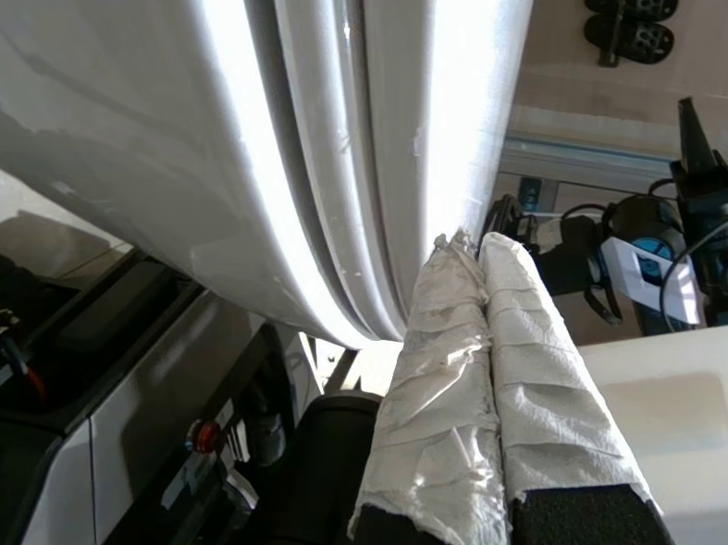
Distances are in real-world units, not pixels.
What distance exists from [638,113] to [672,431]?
1561mm

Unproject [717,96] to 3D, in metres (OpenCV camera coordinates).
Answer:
(0.976, -0.488, 1.590)

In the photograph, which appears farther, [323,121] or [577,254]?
[577,254]

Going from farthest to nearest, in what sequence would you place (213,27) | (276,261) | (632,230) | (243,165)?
(632,230), (276,261), (243,165), (213,27)

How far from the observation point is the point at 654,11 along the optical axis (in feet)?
5.116

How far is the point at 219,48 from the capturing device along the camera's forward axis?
0.112m

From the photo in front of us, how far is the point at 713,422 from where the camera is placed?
32.3 cm

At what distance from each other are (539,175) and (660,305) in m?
0.775

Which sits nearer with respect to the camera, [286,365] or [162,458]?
[162,458]

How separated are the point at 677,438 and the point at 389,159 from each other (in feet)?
0.936

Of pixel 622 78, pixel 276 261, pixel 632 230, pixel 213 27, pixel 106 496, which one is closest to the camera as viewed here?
pixel 213 27

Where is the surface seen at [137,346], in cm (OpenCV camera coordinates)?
(-13.7, 4.6, 38.2)

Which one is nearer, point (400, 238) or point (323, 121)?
point (323, 121)

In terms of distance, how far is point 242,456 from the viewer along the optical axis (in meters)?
0.764

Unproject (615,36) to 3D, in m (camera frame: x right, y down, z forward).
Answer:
(0.692, -0.650, 1.613)

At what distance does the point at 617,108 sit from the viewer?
168.1cm

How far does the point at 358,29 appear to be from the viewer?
0.112 meters

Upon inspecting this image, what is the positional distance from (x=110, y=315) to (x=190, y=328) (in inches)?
2.07

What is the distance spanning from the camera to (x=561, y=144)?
1.275 metres

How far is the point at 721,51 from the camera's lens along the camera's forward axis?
1561 mm

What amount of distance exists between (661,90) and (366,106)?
1.785 meters

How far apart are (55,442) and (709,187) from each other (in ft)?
1.950

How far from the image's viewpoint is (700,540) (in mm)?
288
